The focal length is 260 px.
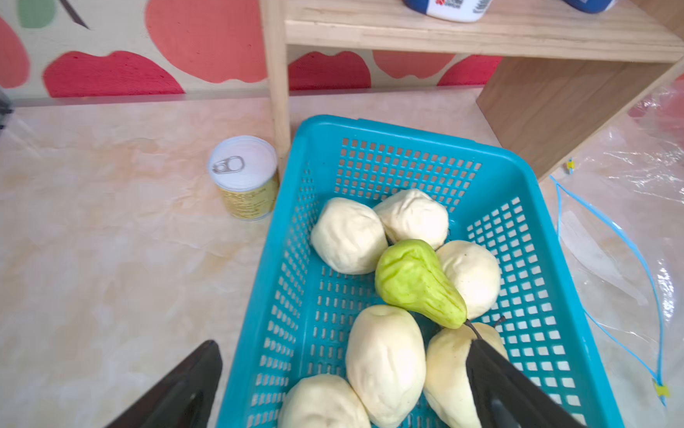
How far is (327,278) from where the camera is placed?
12.00 inches

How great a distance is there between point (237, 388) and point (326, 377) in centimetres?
8.1

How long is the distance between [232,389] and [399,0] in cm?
28.2

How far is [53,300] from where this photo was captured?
265 millimetres

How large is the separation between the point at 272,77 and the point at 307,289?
0.202m

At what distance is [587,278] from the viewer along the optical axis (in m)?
0.351

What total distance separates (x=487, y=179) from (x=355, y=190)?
16.2cm

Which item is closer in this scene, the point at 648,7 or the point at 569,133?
the point at 648,7

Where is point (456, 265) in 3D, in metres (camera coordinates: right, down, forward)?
(0.120, 0.050, 0.272)

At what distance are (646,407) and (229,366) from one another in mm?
445

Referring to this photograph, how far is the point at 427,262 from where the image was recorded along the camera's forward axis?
237mm

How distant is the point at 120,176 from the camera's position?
1.104 ft

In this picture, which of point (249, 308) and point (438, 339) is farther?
point (438, 339)

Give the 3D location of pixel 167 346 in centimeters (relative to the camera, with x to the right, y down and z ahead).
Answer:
(-16.8, 11.9, 25.8)

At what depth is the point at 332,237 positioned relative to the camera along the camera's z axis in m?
0.265

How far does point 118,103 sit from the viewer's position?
0.407 m

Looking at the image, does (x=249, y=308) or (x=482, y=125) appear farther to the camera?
(x=482, y=125)

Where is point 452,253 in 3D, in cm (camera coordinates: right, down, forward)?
(12.1, 3.9, 28.1)

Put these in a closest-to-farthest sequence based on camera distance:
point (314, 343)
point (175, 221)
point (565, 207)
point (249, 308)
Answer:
point (249, 308)
point (314, 343)
point (175, 221)
point (565, 207)

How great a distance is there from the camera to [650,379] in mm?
298

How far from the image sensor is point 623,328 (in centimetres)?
32.3

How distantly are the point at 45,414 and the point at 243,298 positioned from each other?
0.554 feet

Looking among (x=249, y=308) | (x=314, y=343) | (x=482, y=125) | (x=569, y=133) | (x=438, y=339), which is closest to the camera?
(x=249, y=308)
